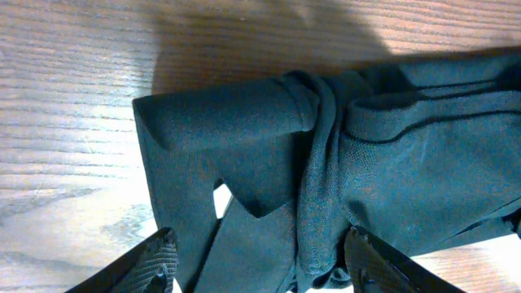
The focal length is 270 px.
Input: Along the line the hand is pointing, how far ahead of the fingertips does the garment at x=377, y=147 lie, in inches? Answer in JSON.
Output: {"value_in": 2.1}
Input: lateral offset of the garment from the end effector's fingertips. (in inches) Answer in JSON. Use signs: + is right.
Output: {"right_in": 2.4}
Input: how much up/down does the arm need to go, in the gripper's frame, to face the garment straight on
(in inches) Answer in JSON. Count down as positive.
Output: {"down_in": -0.4}
